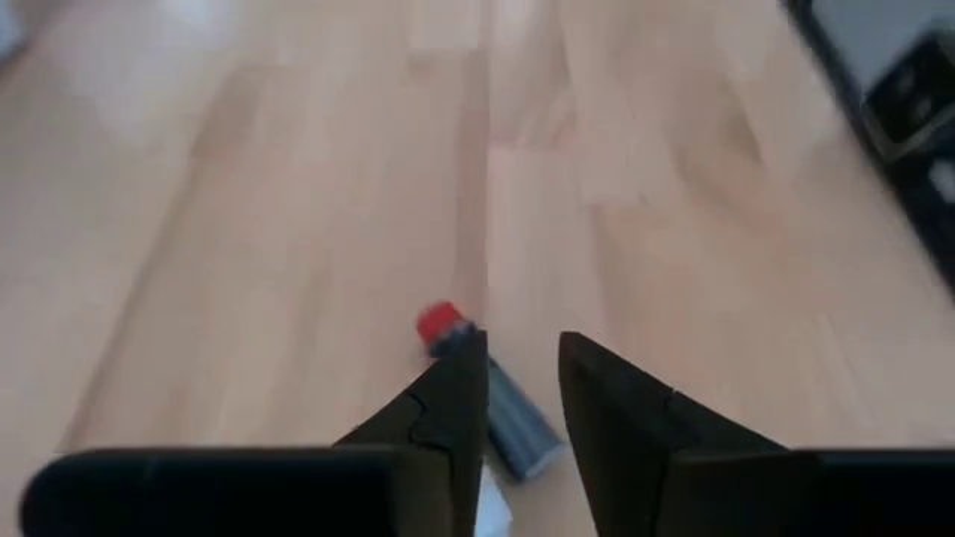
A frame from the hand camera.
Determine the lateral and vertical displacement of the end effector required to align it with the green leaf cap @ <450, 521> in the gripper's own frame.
not found

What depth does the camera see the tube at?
approximately 15.8 cm

